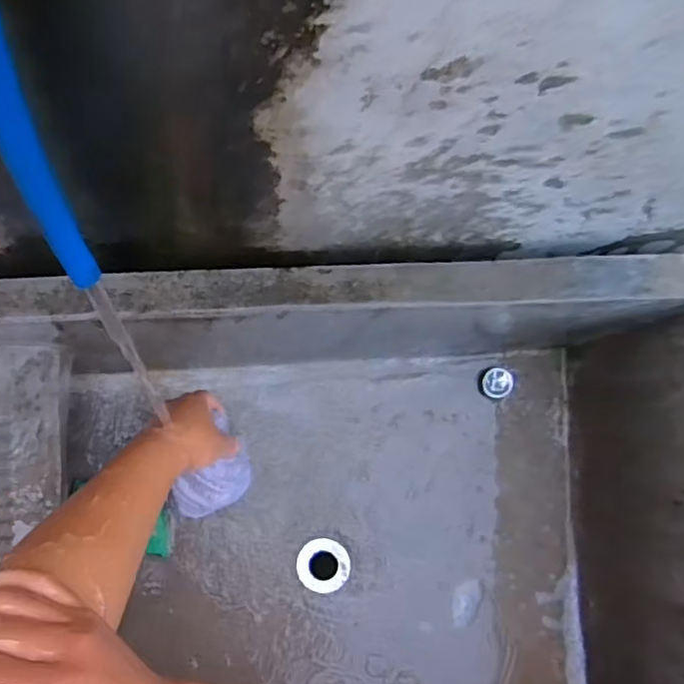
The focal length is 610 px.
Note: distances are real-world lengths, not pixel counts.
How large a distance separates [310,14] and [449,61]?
7.7 centimetres

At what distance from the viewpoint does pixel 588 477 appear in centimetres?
70.4

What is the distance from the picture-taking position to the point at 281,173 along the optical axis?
1.318ft

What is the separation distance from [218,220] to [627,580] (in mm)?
529

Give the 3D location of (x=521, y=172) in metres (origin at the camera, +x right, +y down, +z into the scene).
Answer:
(0.104, -0.099, 0.448)

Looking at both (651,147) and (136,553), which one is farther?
(651,147)

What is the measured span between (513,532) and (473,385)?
169 mm

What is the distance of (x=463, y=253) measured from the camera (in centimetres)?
57.1

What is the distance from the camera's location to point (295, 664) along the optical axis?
0.619 m

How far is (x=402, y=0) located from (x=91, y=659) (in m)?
0.316

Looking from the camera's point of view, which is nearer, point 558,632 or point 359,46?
point 359,46

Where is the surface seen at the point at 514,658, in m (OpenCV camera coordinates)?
(0.185, 0.357, 0.676)

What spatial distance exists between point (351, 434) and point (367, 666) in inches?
10.17

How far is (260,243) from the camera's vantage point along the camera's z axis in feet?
1.619

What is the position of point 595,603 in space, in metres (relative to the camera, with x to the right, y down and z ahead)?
(0.261, 0.288, 0.680)

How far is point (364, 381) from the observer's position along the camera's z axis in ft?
2.331

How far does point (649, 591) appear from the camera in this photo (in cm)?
61.7

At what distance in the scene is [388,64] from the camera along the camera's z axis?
0.321m

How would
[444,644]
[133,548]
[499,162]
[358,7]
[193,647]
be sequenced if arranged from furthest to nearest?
[444,644], [193,647], [499,162], [133,548], [358,7]

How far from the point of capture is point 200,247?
0.491 m

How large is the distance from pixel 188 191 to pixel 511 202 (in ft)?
0.756

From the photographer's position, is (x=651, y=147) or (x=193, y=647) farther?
(x=193, y=647)

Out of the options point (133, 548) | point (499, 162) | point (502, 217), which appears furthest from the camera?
point (502, 217)
